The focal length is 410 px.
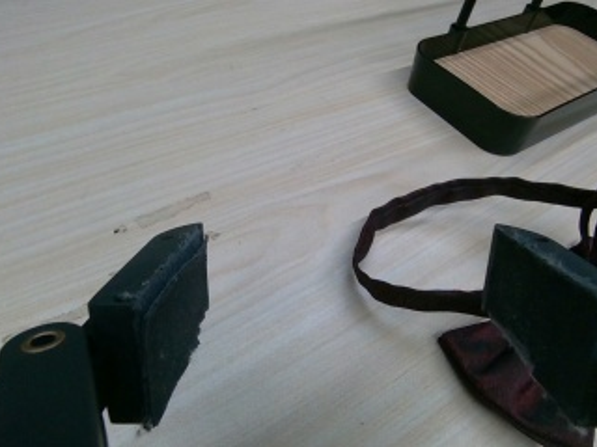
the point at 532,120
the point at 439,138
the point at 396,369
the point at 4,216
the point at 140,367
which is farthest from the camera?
the point at 439,138

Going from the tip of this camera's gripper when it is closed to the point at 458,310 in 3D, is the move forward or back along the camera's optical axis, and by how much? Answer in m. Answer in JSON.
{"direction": "forward", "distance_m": 0.049}

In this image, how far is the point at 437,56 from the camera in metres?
0.292

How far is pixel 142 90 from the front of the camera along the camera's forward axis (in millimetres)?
270

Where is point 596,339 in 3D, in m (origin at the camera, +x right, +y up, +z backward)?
(0.049, -0.019, -0.065)

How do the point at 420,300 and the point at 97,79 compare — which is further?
the point at 97,79

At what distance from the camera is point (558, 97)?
28.0cm

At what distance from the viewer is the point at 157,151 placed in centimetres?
23.4

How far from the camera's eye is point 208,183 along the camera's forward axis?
22.1 cm

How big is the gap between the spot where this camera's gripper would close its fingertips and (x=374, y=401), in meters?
0.076

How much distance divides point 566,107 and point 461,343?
17.4 centimetres

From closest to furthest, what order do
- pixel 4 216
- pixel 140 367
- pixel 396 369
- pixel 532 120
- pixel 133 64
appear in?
1. pixel 140 367
2. pixel 396 369
3. pixel 4 216
4. pixel 532 120
5. pixel 133 64

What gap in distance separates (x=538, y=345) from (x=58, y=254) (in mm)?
192

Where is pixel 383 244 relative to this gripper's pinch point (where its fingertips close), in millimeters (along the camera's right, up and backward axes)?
(29, -3, -90)

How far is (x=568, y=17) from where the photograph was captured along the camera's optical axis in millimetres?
345

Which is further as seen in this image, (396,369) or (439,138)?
(439,138)

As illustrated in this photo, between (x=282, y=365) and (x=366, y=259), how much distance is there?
6.6 centimetres

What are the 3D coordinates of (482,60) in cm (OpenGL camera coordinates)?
(14.0, 12.4, -30.2)

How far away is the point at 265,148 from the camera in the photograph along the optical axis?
0.793ft

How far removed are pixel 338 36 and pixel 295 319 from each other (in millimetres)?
254

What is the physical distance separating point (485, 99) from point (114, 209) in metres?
0.216

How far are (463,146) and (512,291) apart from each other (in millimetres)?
190

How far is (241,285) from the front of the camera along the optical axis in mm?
184

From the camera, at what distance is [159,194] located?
8.43 inches

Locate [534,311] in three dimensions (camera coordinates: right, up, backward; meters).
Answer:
(0.047, -0.018, -0.079)

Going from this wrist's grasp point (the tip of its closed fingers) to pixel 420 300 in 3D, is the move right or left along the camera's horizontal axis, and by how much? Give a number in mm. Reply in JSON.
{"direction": "right", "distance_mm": 37}

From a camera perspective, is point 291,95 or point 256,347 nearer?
point 256,347
